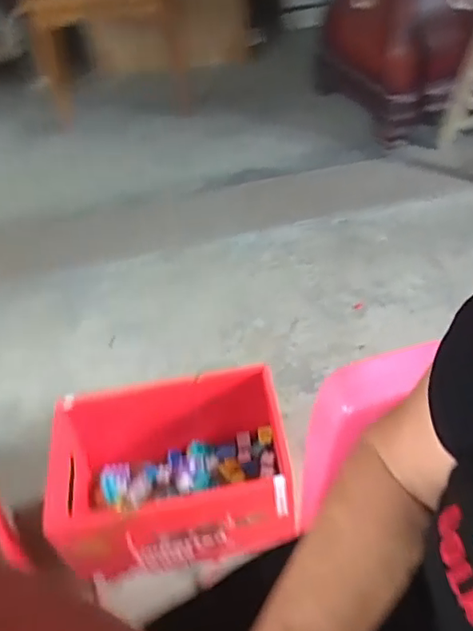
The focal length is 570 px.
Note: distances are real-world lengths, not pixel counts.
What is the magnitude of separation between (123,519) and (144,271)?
2.655ft

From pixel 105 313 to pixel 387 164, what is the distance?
3.598ft

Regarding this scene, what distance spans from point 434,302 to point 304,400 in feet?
1.48

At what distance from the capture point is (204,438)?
109.6 cm

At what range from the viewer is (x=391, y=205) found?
172.0 centimetres

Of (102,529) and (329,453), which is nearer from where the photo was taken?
(329,453)

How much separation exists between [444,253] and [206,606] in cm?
124.9

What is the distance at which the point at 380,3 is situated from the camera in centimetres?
193.8

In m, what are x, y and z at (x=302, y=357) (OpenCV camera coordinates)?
(0.153, 0.096, 1.298)

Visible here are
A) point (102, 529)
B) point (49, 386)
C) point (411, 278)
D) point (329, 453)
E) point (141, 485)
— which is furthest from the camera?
point (411, 278)

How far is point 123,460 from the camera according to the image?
109.4 centimetres

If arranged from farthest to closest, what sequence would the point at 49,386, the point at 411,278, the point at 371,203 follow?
the point at 371,203 → the point at 411,278 → the point at 49,386

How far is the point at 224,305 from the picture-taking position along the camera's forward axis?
4.755 feet

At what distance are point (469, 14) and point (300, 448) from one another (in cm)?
169.9

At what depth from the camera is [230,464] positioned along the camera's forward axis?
108.8 cm

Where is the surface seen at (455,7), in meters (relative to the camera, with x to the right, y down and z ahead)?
(0.757, -1.057, 1.915)

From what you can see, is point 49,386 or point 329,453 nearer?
point 329,453

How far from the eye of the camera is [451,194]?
168.2 cm

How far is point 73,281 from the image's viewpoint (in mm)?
1490

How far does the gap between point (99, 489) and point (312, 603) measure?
879 millimetres

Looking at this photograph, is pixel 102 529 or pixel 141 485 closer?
pixel 102 529

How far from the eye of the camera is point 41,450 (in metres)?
1.29

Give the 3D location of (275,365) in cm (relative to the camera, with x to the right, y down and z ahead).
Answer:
(9.1, 11.6, 129.4)
